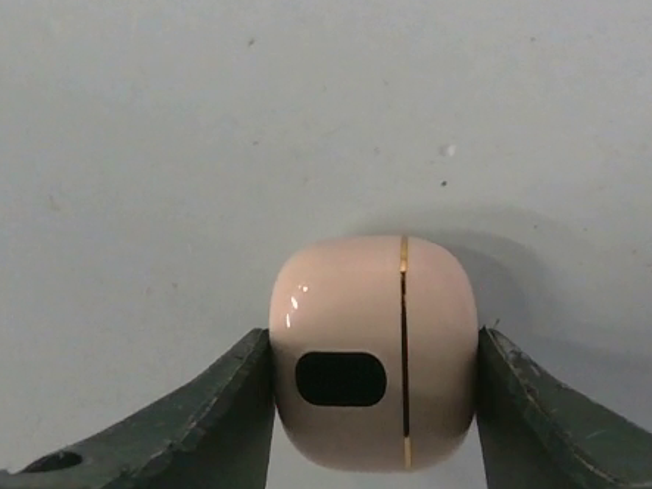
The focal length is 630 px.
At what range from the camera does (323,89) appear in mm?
139

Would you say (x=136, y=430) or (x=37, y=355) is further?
(x=37, y=355)

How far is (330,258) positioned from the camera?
0.430 feet

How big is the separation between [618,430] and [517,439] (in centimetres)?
1.7

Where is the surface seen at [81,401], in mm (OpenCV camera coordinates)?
(-62, 40, 165)

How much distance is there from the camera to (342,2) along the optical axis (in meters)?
0.134

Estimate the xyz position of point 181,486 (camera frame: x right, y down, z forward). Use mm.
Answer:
(-16, 28, 72)

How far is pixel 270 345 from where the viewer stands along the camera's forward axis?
131mm

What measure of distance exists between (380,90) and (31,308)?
100mm

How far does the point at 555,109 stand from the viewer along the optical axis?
13.3cm

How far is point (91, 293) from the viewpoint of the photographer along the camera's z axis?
15.8 centimetres

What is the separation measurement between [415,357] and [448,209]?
0.116 feet

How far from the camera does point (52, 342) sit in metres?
0.162

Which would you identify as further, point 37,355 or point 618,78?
point 37,355

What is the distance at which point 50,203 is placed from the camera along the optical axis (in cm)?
15.4

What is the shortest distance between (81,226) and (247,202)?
0.040 metres

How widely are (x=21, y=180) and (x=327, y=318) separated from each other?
0.081 metres

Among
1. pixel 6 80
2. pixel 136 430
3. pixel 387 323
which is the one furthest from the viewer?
pixel 6 80

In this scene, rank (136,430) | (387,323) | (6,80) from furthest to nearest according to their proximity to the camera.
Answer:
(6,80), (387,323), (136,430)

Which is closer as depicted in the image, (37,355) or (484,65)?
(484,65)

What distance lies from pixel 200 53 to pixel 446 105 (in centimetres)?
5.4

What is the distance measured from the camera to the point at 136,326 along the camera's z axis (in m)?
0.158

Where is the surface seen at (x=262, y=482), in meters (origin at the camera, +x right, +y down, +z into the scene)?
(-0.012, 0.045, 0.120)
